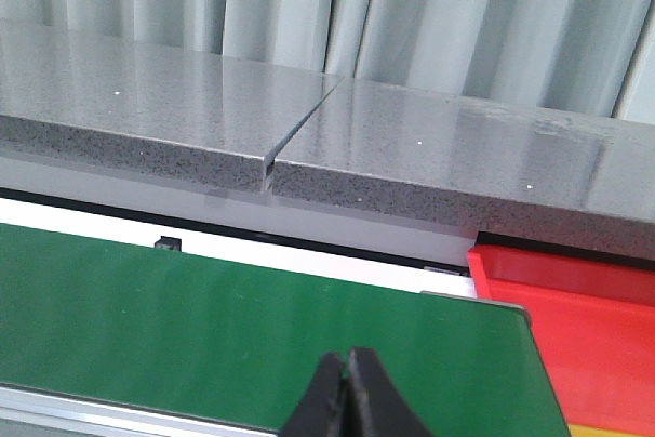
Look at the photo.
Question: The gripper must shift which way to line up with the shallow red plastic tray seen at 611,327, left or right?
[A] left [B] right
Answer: [B] right

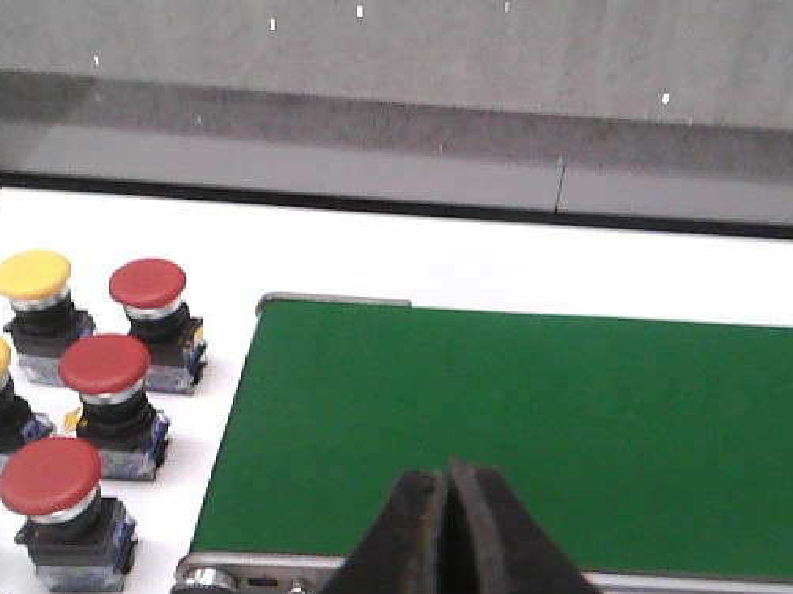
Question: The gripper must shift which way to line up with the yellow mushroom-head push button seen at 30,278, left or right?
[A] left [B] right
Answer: [A] left

